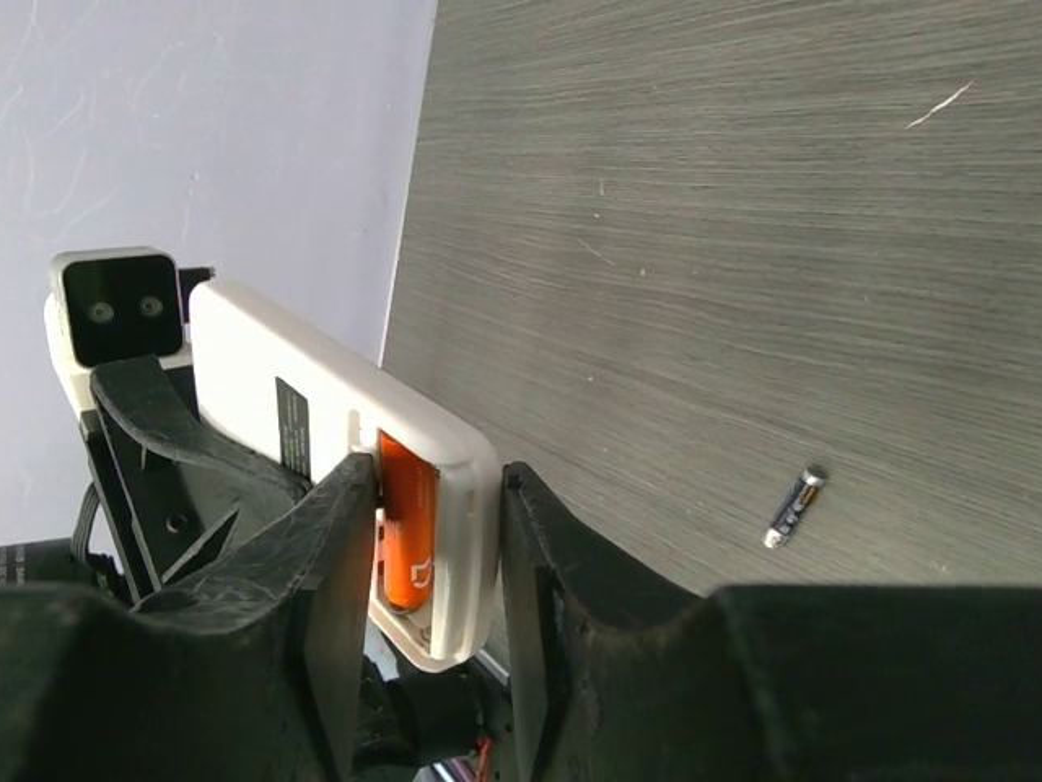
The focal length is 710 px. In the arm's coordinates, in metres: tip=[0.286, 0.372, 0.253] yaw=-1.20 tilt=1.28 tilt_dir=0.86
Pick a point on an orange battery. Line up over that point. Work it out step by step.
Orange battery: at (406, 520)
Where the gripper would land: (943, 477)
Gap right in the image ≈ 0.005 m (measured in the arm's xy plane; from this camera angle, the point appears left of the landing spot)
Gap up in the image ≈ -0.009 m
Image right, in the arm's axes = (cos(yaw), sin(yaw)) = (cos(-1.20), sin(-1.20)) = (0.362, -0.932)
Image up, in the arm's axes = (-sin(yaw), cos(yaw)) = (0.932, 0.362)
Move = gap right × image right + gap up × image up = 0.005 × (0.362, -0.932) + (-0.009) × (0.932, 0.362) = (-0.007, -0.008) m
New position = tip + move = (0.286, 0.372) + (-0.007, -0.008) = (0.279, 0.364) m
Distance to move = √((-0.007)² + (-0.008)²) = 0.011 m
Lined up to begin with (within 0.02 m)? 0.011 < 0.02, so yes
